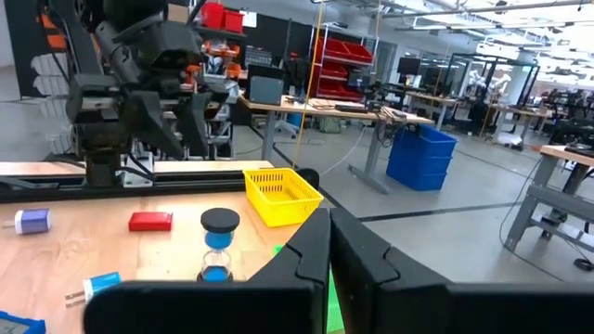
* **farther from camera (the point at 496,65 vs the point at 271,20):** The point at 496,65.
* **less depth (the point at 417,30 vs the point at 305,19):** The point at 305,19.
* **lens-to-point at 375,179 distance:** 3.03 meters.
